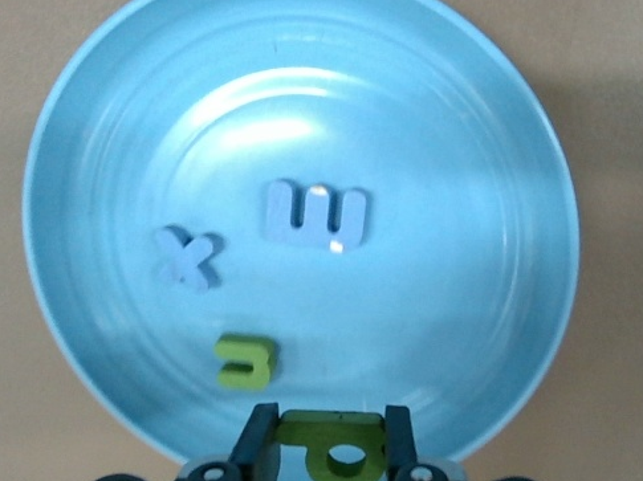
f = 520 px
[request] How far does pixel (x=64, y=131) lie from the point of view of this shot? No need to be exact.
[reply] 0.19 m
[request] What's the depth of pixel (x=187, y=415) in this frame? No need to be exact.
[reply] 0.22 m
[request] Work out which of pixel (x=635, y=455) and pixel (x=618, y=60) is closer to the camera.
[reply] pixel (x=618, y=60)
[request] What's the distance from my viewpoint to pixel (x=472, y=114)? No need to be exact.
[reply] 0.17 m
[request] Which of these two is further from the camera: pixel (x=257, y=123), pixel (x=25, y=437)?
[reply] pixel (x=25, y=437)
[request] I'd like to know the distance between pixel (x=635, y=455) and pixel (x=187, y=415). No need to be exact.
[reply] 0.20 m
